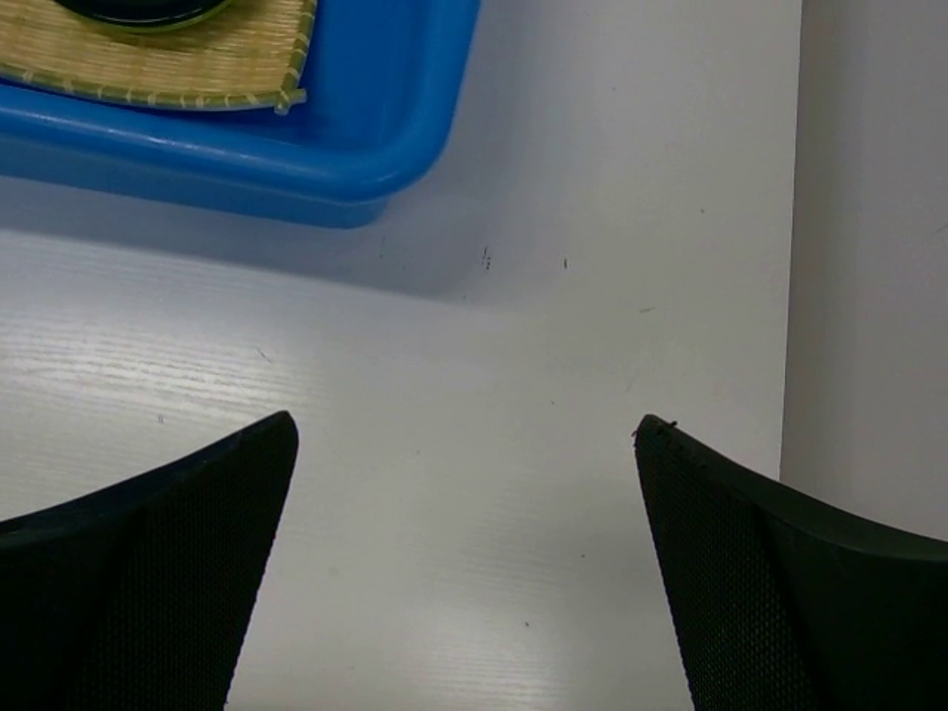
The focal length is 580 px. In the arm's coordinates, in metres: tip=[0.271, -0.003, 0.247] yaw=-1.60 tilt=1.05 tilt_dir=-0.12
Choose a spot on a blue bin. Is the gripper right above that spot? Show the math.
Blue bin: pixel (328, 163)
Spot straight below the gripper: (427, 441)
Gap right in the image ≈ -0.050 m
Gap up in the image ≈ 0.114 m
Image right, in the arm's axes = (cos(yaw), sin(yaw)) = (cos(-1.60), sin(-1.60)) = (-0.029, -1.000)
Image up, in the arm's axes = (-sin(yaw), cos(yaw)) = (1.000, -0.029)
Move = gap right × image right + gap up × image up = -0.050 × (-0.029, -1.000) + 0.114 × (1.000, -0.029) = (0.115, 0.047) m
Goal = tip + move = (0.271, -0.003) + (0.115, 0.047) = (0.386, 0.044) m
Length of the move = √(0.115² + 0.047²) = 0.124 m
Lined up (within 0.02 m)? 0.124 ≥ 0.02, so no
